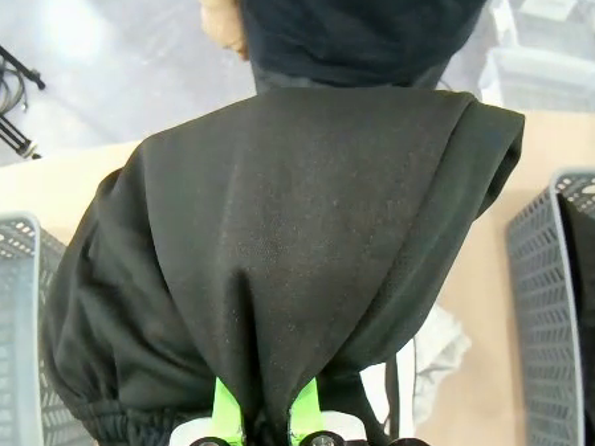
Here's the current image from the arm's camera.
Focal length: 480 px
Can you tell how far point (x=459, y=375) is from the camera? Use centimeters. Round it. 45
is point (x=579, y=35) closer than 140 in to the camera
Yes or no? yes
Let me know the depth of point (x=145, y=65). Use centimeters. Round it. 158
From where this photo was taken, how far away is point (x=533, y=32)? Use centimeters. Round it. 161
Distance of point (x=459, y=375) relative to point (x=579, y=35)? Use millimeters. 1783
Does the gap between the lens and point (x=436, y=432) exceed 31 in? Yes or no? no
